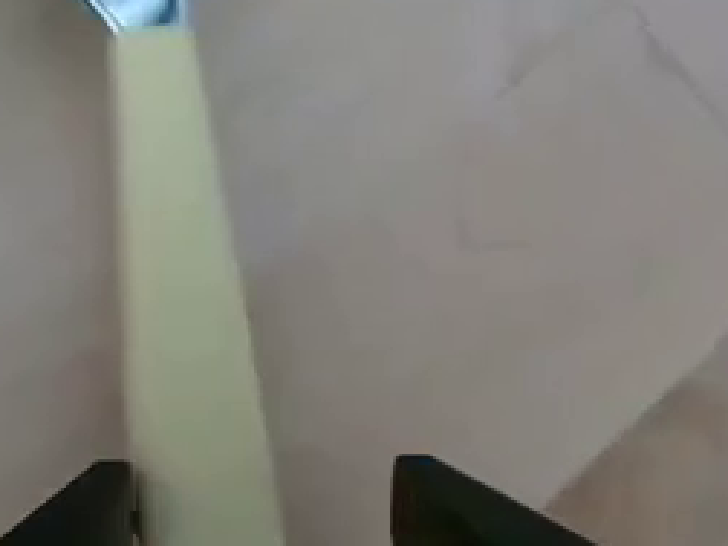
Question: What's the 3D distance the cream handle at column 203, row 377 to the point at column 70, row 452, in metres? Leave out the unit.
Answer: 0.020

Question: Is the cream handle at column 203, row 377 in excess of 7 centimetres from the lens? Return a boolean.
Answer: true

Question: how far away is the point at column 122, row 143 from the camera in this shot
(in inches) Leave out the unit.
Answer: 4.4

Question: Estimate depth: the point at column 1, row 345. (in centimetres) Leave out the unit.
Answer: 11.1

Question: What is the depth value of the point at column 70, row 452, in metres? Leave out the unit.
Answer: 0.112

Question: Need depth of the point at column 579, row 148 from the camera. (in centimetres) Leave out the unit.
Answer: 14.0

